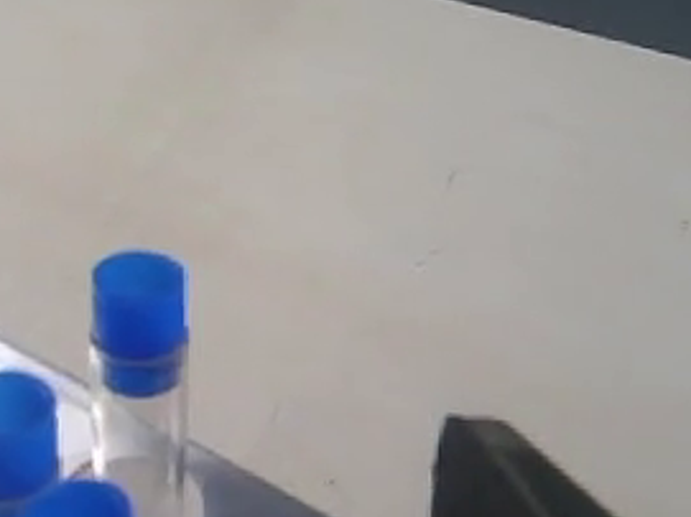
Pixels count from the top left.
how far away is pixel column 409, row 446 from the camera in this shot
No need to be exact.
=> I'd estimate 0.29 metres.
camera to pixel column 511, row 283 distance pls
No need to be exact.
=> The camera is 0.34 metres from pixel column 511, row 283.
What's the camera's distance to pixel column 57, row 329? No need to be exact.
=> 0.32 metres or so.
depth from camera for pixel column 205, row 159
No need to be exact.
=> Depth: 0.38 metres.
Estimate the camera's range to pixel column 363, row 444. No need to be exact.
=> Close to 0.29 metres.
pixel column 353, row 95 further from lens than pixel column 539, row 240
Yes or no?
=> Yes
